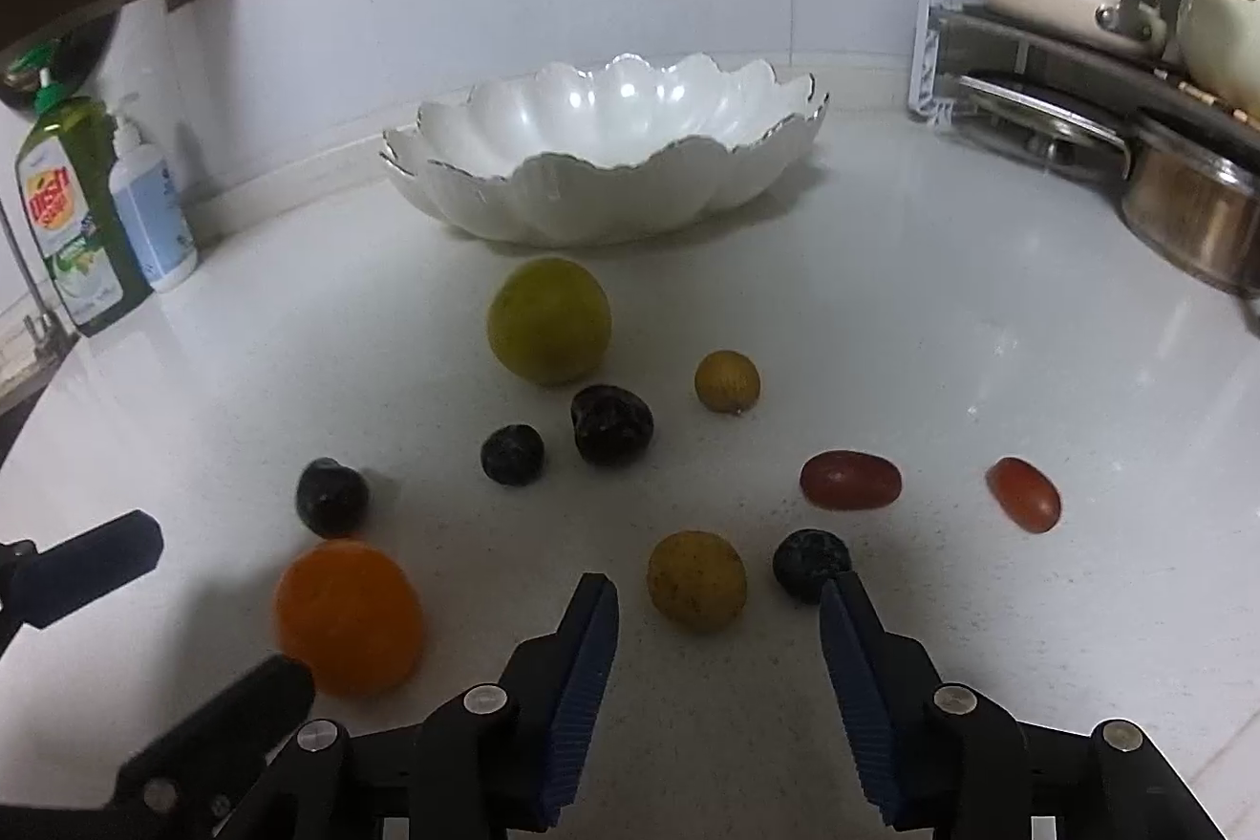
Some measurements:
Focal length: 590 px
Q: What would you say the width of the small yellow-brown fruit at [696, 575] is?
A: 0.025 metres
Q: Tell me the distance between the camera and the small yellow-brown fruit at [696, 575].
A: 0.140 metres
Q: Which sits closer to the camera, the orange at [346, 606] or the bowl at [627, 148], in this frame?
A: the orange
